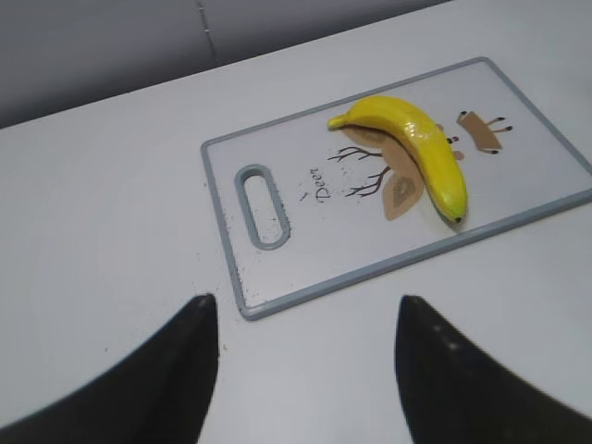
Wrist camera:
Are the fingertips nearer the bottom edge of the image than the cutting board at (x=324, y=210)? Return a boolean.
True.

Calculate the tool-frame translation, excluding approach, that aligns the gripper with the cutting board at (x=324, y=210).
0.021 metres to the right, 0.087 metres down.

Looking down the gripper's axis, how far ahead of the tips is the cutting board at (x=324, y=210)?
0.322 metres.

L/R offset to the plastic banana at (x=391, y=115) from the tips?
0.092 metres to the right.

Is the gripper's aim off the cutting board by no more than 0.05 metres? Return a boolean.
False

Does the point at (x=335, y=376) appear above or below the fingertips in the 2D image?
Below.

